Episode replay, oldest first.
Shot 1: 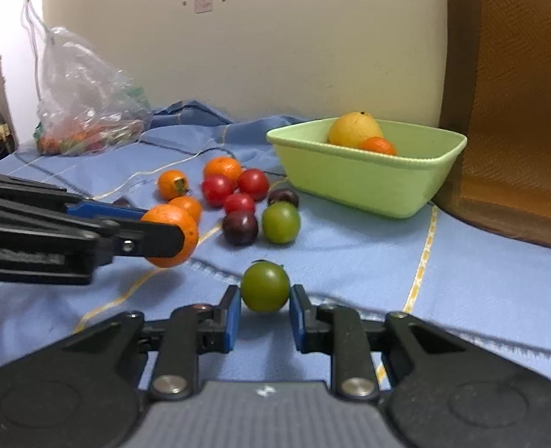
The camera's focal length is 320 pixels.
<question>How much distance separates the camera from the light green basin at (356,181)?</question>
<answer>246 mm</answer>
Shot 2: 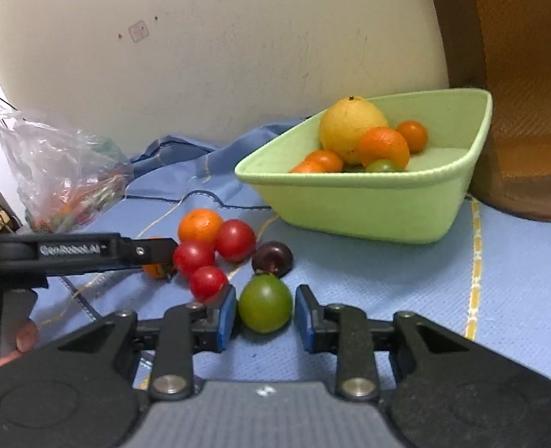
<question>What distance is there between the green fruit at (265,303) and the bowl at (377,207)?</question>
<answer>76 mm</answer>
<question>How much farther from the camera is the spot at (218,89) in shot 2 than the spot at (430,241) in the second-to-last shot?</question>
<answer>136 mm</answer>
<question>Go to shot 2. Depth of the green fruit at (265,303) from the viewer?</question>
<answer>155 mm</answer>
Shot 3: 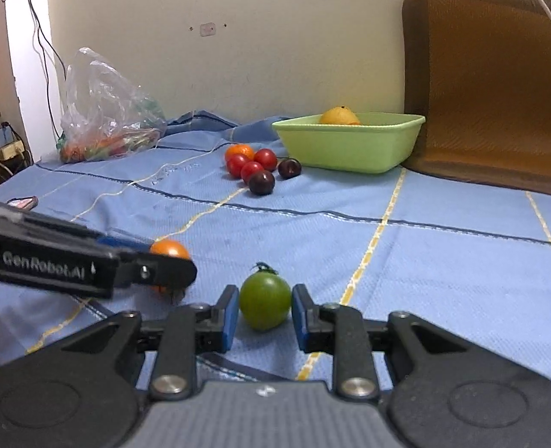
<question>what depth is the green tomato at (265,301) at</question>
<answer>139 mm</answer>
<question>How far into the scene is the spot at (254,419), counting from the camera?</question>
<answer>49 mm</answer>
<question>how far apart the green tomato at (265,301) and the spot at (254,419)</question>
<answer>91 mm</answer>
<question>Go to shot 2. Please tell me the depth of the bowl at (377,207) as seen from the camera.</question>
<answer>163 mm</answer>
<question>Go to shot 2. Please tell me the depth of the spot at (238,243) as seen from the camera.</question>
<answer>216 mm</answer>
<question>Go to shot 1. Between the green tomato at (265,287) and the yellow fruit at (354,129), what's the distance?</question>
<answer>250 mm</answer>
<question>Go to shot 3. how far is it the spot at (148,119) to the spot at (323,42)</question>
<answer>358 mm</answer>
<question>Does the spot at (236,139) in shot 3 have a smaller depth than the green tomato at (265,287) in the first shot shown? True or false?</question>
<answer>False</answer>
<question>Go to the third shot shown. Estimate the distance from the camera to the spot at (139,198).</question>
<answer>345 mm</answer>
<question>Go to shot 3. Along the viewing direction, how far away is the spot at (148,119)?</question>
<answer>566 mm</answer>
